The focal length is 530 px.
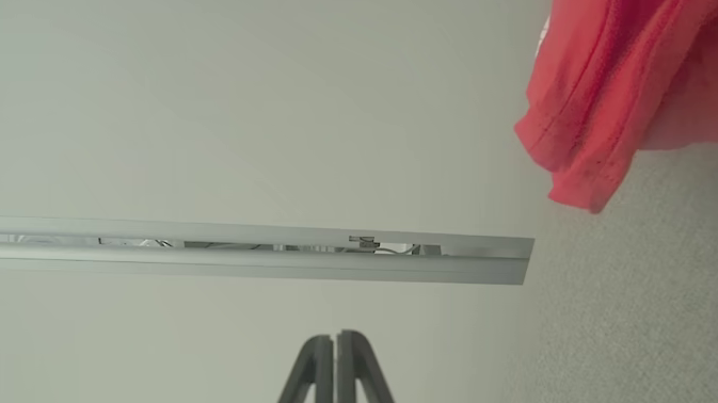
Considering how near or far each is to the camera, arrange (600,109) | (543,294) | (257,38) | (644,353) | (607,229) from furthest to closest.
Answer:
(257,38)
(543,294)
(607,229)
(644,353)
(600,109)

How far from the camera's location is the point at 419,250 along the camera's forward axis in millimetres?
738

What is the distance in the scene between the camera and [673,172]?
23.1 cm

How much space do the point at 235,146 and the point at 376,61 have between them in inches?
7.85

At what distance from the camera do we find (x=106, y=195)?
696 mm

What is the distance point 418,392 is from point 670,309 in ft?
2.087

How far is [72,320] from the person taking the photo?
0.748 metres

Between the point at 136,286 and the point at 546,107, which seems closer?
the point at 546,107

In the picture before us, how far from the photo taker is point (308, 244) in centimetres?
72.8

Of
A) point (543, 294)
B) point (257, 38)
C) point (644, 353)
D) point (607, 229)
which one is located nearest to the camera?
point (644, 353)

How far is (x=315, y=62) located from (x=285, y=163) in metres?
0.126

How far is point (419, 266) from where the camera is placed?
2.430 feet

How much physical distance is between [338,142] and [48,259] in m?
0.440

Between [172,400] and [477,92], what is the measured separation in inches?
25.13

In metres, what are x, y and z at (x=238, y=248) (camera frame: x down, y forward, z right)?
(0.066, 0.730, -0.169)

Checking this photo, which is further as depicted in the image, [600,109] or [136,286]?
[136,286]

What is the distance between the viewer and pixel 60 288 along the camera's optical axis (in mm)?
731

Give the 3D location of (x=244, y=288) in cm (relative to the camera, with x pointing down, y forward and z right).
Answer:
(12.4, 74.1, -16.4)

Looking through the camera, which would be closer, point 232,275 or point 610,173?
point 610,173

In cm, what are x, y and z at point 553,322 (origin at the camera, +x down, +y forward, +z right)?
(7.8, 33.6, 12.5)

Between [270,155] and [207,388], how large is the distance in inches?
15.30

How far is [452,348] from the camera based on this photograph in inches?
30.58

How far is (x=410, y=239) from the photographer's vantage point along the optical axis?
72.9 cm
